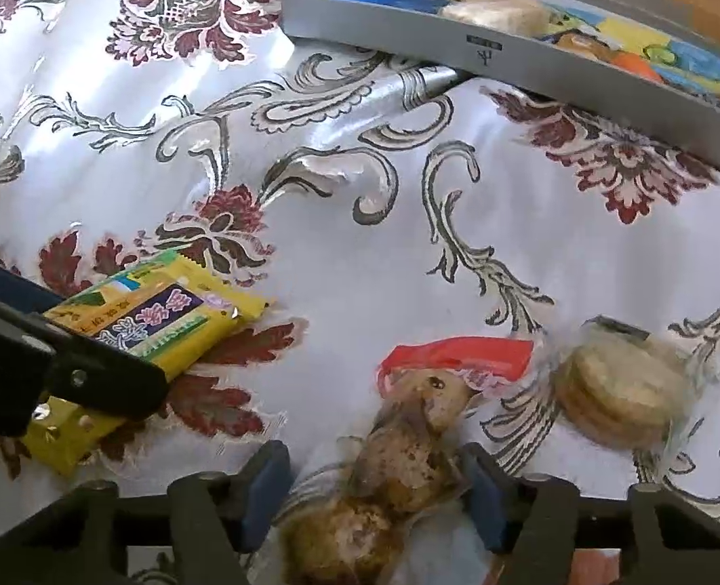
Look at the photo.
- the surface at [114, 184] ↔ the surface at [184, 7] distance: 19.4 centimetres
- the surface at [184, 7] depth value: 35.7 centimetres
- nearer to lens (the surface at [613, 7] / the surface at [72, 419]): The surface at [72, 419]
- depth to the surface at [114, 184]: 27.1 centimetres
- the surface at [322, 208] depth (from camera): 25.0 centimetres
